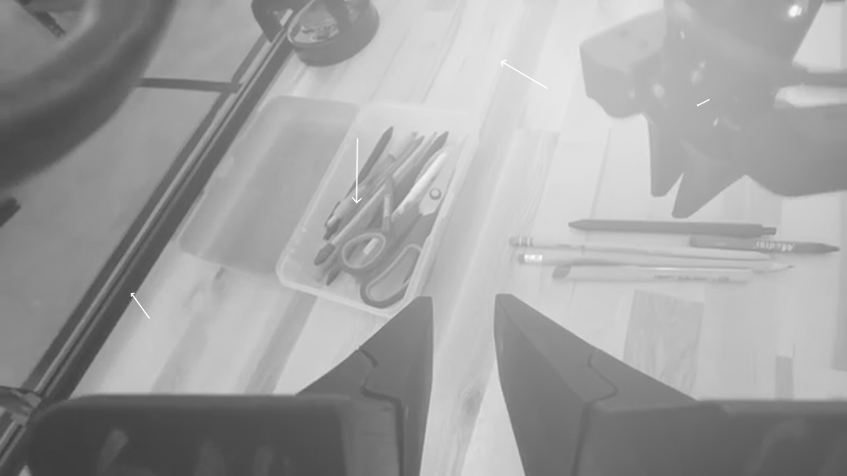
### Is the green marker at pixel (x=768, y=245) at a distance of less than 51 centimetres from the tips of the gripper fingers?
yes

